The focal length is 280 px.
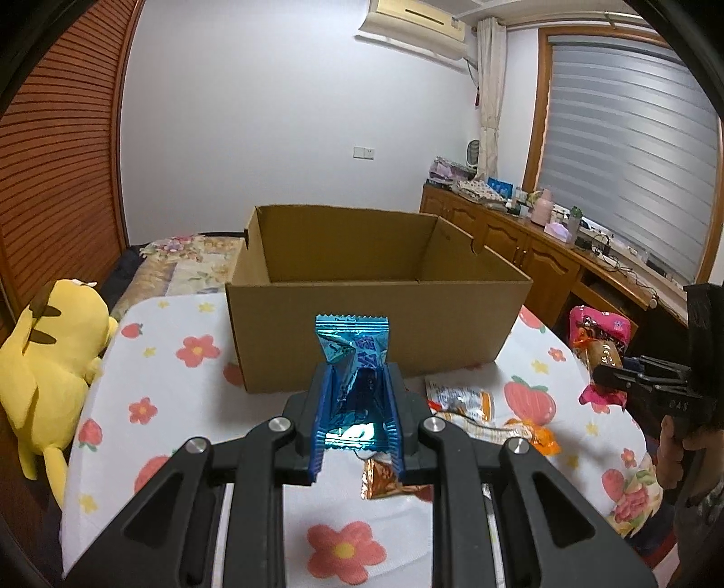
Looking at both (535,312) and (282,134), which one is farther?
(282,134)

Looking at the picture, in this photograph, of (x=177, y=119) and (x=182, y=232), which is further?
(x=182, y=232)

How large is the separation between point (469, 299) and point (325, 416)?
0.664 feet

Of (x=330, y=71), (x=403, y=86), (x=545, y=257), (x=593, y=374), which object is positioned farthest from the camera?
(x=403, y=86)

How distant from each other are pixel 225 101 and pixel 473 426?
2.13 m

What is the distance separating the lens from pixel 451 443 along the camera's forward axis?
6.6 cm

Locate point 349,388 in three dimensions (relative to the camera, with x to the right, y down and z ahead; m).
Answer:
(-0.004, 0.036, 0.109)

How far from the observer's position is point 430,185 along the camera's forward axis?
7.113 ft

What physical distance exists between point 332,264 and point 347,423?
363 mm

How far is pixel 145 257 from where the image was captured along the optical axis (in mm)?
889

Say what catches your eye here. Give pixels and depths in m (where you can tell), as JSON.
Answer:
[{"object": "yellow plush toy", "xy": [50, 362]}, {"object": "flowered sheet", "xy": [181, 407], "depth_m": 0.212}, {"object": "pink pouch", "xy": [597, 344]}, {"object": "shiny blue snack packet", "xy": [353, 348], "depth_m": 0.119}, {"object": "open cardboard box", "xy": [430, 324], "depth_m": 0.251}]

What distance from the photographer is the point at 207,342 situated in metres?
0.30

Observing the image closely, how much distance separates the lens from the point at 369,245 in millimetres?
445

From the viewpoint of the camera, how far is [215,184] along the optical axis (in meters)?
1.69

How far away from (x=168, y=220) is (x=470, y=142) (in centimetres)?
260.9

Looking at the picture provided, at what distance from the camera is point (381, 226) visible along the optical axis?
434 mm

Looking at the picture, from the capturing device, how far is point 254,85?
54.28 inches

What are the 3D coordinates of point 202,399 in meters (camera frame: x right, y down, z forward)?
(-0.153, 0.096, 0.228)
